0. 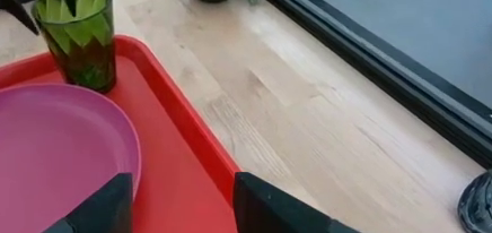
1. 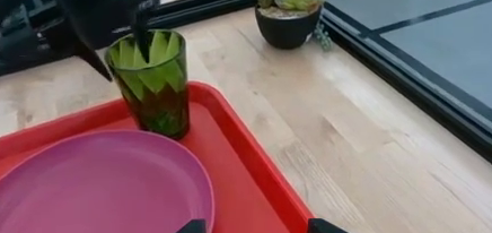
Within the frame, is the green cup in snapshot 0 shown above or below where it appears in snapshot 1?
above
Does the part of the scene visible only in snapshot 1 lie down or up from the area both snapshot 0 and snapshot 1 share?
up
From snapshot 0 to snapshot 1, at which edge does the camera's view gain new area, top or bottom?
top
